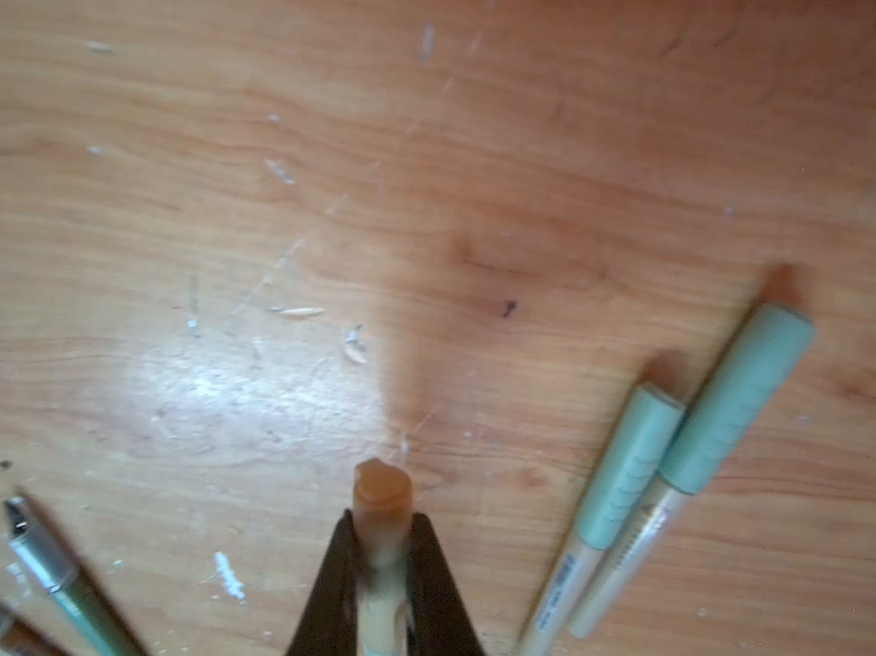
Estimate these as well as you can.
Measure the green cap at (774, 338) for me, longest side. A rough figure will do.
2 inches
